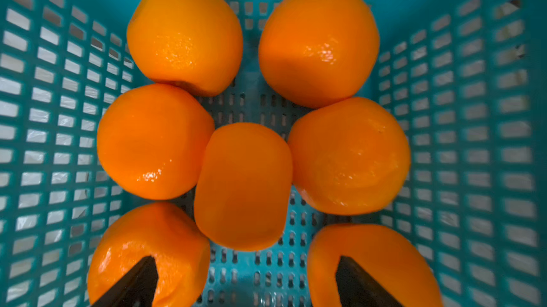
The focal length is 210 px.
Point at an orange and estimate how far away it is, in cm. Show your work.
Location: (319, 45)
Opposite edges: (277, 6), (361, 85)
Apparent size = √((361 - 277)² + (85 - 6)²) = 115 px
Real size ≈ 6.7 cm
Depth = focal length × real size / apparent size = 210 × 6.7 / 115 = 12.2 cm
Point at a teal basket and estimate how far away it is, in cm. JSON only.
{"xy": [38, 66], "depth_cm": 11.1}
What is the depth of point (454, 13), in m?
0.12
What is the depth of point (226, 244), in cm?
11.5
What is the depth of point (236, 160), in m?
0.12
